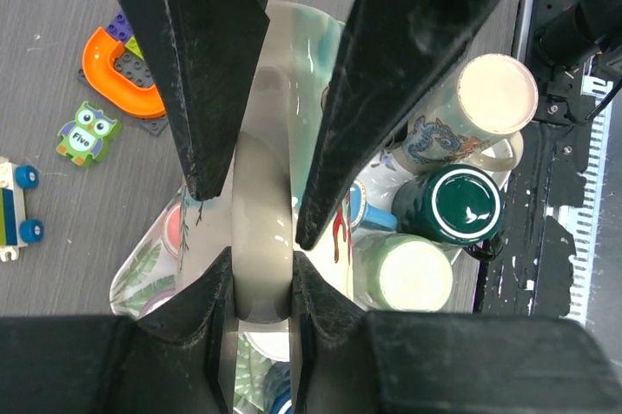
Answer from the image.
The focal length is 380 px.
The camera is separated from the mug at x=474, y=115 by 323 mm.
Measured along its longest side, the handle at x=261, y=188 is about 60 mm.
Going straight from the mug at x=474, y=115 to the handle at x=261, y=188 covers 283 mm.
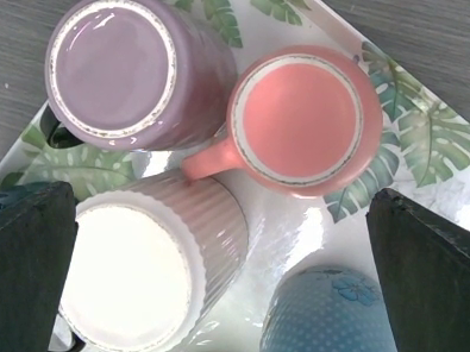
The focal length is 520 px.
The camera is separated from the handle at x=217, y=159 by 247 mm.
Going straight from the mug at x=305, y=115 to the handle at x=217, y=159 covers 51 mm.
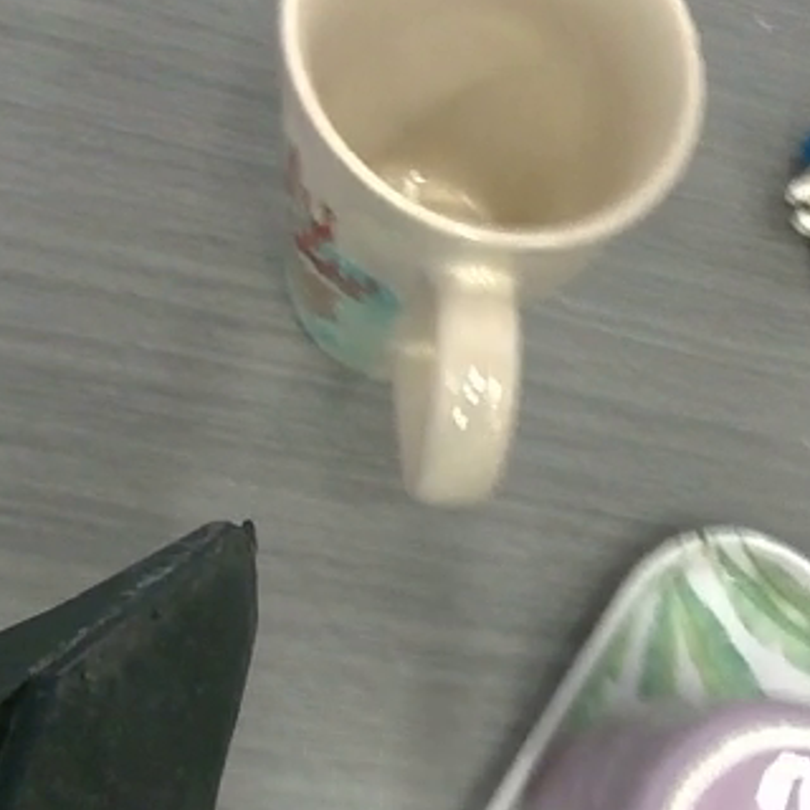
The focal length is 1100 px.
The camera is separated from the handle at x=454, y=383 by 225 mm.
Going straight from the leaf-print tray at x=715, y=631 to the mug at x=492, y=59 covers 190 mm.
